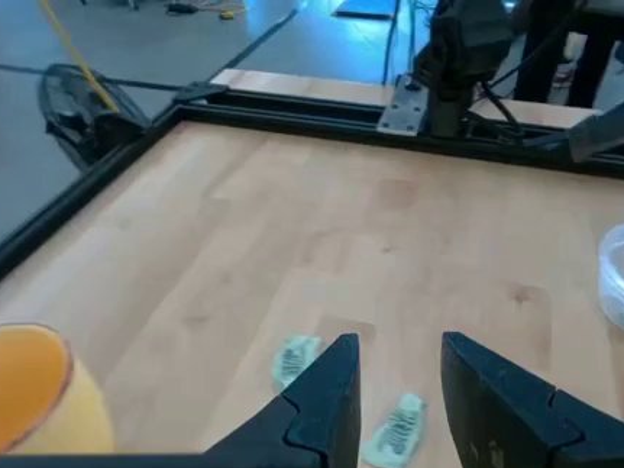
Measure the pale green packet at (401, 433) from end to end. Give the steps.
True size ≈ 5.6 cm
Edges: (375, 467), (424, 405)
Size in pixels = sqrt((424 - 375)^2 + (467 - 405)^2) = 79 px
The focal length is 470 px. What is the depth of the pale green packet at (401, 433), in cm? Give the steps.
Distance = focal length * true size / size in pixels = 470 * 5.6 / 79 = 33.3 cm
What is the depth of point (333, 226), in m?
0.487
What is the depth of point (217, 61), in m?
3.142
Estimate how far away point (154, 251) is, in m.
0.460
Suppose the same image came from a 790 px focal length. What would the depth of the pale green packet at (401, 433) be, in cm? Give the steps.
Distance = focal length * true size / size in pixels = 790 * 5.6 / 79 = 56.0 cm
